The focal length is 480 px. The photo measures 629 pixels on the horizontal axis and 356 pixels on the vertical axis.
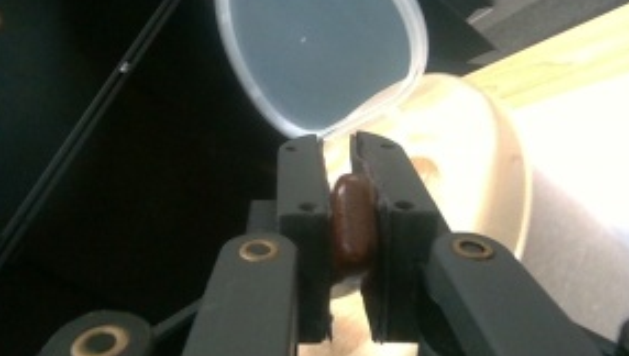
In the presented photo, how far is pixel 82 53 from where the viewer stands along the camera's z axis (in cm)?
121.1

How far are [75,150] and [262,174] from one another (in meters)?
0.535

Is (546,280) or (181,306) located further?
(181,306)

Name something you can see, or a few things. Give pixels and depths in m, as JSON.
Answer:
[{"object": "lid", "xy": [319, 31], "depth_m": 0.265}, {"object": "spoon handle", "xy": [352, 218], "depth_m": 0.088}]

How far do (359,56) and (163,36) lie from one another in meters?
1.223

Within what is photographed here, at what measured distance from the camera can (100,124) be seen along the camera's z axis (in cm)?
122.1

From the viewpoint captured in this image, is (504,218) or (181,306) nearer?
(504,218)

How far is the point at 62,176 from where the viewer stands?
1165 mm

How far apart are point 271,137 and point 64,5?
0.682m

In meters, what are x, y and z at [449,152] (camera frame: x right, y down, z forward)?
(0.059, -0.011, 0.213)

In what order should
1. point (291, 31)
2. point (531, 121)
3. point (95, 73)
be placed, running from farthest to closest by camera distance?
point (95, 73) > point (531, 121) > point (291, 31)

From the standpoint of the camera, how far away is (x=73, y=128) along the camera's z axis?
1.181 meters

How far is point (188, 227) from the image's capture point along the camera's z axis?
1.339 meters

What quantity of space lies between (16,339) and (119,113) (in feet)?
1.949

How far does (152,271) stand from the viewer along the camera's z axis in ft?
4.206

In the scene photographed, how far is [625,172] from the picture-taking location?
0.310 meters

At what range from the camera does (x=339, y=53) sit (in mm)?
266

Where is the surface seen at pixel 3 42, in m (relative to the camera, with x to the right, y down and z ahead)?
(-0.761, -0.329, 1.110)
